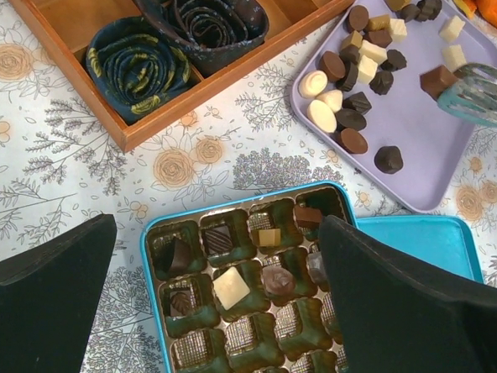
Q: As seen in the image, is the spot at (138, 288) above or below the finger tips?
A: below
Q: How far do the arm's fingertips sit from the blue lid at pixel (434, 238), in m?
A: 0.361 m
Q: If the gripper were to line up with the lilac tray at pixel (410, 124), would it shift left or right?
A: right
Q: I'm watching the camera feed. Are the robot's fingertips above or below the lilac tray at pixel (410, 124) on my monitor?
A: below
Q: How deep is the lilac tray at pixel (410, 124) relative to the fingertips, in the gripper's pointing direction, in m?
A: 0.250 m
